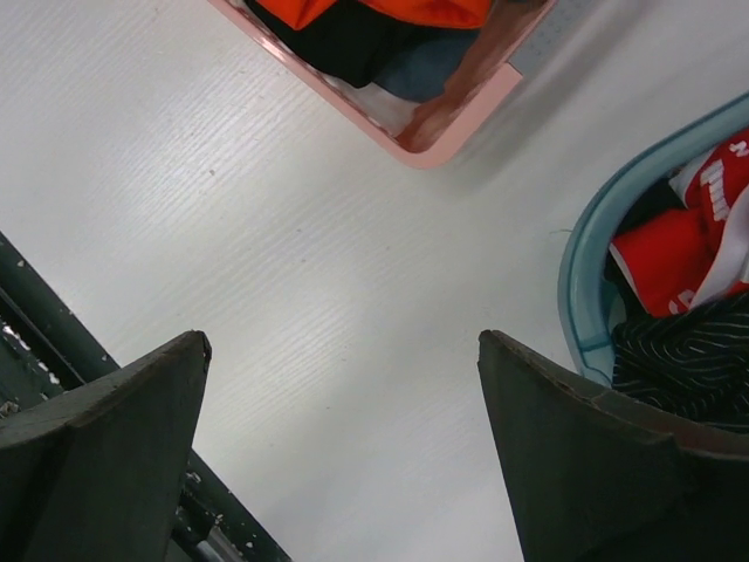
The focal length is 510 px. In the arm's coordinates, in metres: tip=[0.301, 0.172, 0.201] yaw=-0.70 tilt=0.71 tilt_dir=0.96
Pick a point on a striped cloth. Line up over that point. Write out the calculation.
Striped cloth: at (736, 363)
Spot straight below the gripper: (367, 254)
Gap right in the image ≈ 0.179 m
Gap up in the image ≈ -0.037 m
Image right, in the arm's axes = (cos(yaw), sin(yaw)) = (cos(-0.70), sin(-0.70)) = (0.765, -0.644)
Image up, in the arm's axes = (-sin(yaw), cos(yaw)) = (0.644, 0.765)
Move = gap right · image right + gap up · image up = 0.179 · (0.765, -0.644) + (-0.037) · (0.644, 0.765) = (0.113, -0.144) m
New position = tip + move = (0.301, 0.172) + (0.113, -0.144) = (0.414, 0.028) m
Length of the move = √(0.113² + (-0.144)²) = 0.183 m
Lined up to begin with (within 0.02 m)? 0.183 ≥ 0.02, so no
